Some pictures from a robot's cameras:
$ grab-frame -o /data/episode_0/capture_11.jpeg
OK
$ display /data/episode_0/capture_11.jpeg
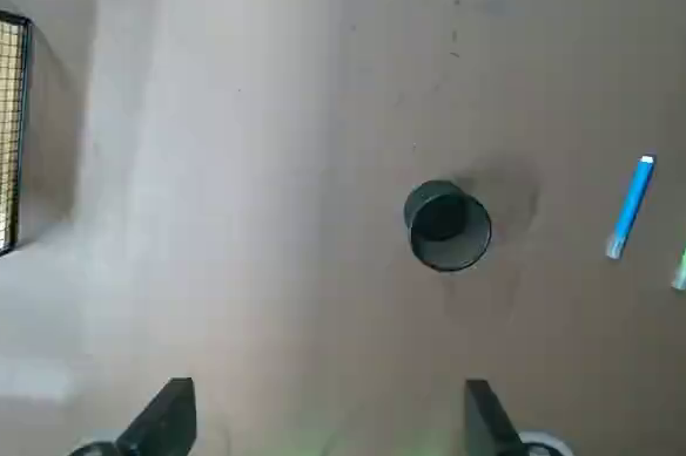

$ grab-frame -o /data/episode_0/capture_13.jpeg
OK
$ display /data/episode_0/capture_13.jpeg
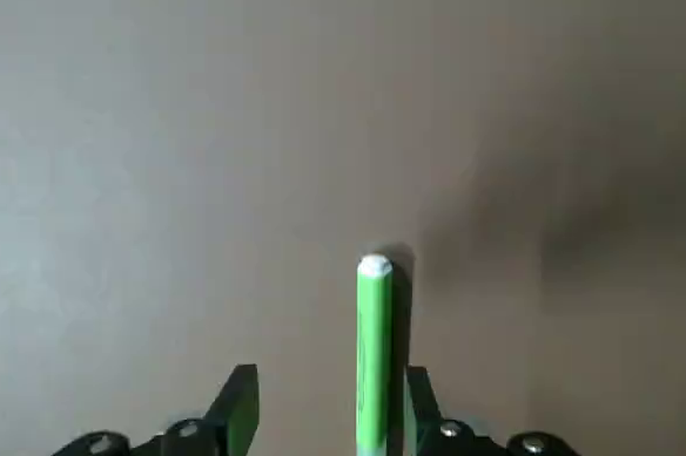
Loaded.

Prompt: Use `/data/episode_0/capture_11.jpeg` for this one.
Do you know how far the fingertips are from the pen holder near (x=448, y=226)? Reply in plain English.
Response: 41.6cm.

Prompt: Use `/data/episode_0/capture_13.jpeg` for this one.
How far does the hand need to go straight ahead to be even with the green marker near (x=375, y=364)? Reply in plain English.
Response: Around 5.4cm forward.

